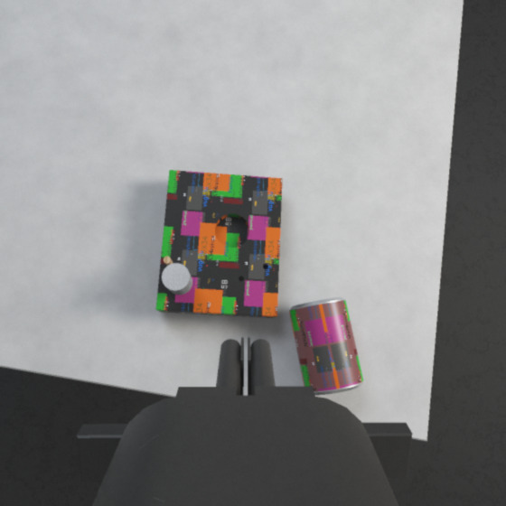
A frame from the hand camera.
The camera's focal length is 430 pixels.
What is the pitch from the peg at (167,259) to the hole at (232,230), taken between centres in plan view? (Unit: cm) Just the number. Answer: 9
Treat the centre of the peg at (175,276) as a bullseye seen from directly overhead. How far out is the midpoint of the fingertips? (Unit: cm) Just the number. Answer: 10
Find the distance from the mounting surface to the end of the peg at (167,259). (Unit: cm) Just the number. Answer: 2
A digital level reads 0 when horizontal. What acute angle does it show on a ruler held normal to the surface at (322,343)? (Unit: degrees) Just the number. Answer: 71
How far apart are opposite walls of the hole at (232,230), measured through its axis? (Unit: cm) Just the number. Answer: 5
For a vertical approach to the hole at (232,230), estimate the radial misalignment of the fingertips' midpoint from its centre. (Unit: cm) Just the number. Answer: 15
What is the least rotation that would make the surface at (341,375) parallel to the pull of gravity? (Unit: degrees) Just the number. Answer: 86
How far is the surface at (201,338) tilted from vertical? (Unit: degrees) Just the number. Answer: 90
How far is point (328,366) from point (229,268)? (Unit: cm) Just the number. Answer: 17
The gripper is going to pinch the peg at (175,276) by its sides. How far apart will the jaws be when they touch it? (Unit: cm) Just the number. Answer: 3
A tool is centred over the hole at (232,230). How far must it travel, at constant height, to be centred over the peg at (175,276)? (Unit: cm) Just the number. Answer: 10
